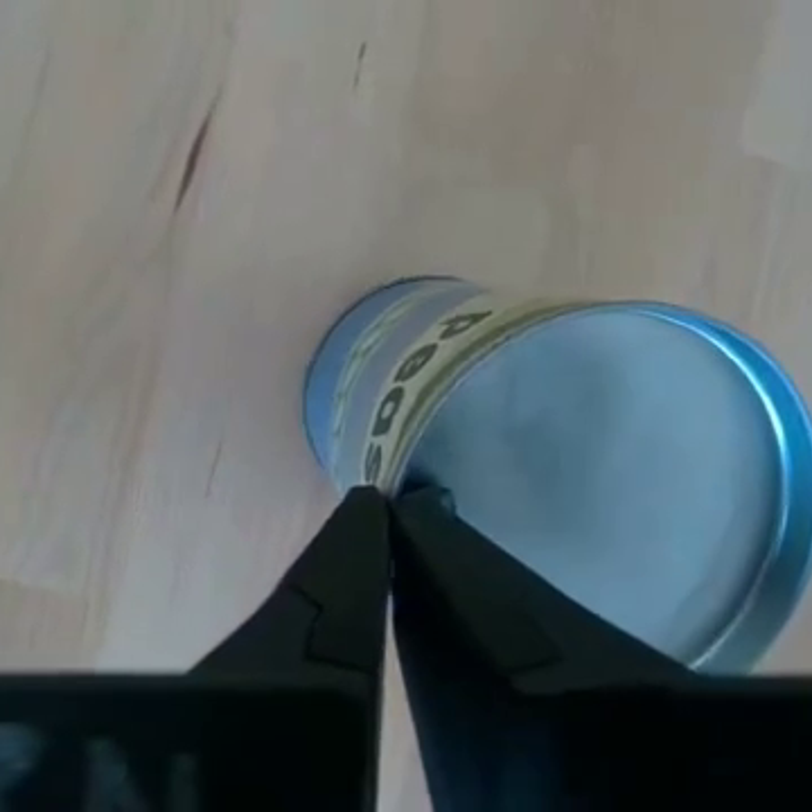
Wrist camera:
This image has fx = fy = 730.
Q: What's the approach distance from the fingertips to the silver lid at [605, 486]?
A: roughly 1.1cm
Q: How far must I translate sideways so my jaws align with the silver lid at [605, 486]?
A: 3.8cm to the right
